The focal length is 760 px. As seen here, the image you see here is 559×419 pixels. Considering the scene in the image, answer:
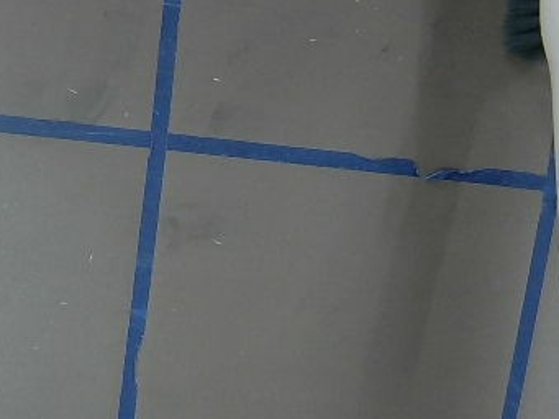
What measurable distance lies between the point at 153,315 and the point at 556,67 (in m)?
0.259

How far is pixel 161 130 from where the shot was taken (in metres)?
0.431

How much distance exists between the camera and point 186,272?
447 millimetres

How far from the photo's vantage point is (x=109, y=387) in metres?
0.452

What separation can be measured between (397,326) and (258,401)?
0.096 m

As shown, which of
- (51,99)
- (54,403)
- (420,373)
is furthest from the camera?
(420,373)

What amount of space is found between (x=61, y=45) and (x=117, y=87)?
0.127 ft

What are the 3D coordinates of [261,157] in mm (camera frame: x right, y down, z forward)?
(-11, -30, 443)

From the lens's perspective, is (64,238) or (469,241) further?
(469,241)

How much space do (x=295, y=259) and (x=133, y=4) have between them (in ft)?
0.575

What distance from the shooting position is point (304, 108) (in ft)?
1.452

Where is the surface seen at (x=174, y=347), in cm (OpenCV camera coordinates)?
(-6.3, 8.3, 45.4)

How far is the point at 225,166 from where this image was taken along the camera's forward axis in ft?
1.445

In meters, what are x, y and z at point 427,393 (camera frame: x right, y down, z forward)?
(0.090, 0.114, 0.487)

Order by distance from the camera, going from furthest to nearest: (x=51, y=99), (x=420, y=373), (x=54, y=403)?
(x=420, y=373) → (x=54, y=403) → (x=51, y=99)

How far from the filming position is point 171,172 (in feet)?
1.429

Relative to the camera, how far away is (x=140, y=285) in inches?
17.48

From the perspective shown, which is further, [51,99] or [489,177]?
[489,177]

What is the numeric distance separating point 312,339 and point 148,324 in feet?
0.327

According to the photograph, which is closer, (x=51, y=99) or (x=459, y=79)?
(x=51, y=99)

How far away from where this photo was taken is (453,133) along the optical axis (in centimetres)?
46.0

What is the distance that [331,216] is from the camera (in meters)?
0.457
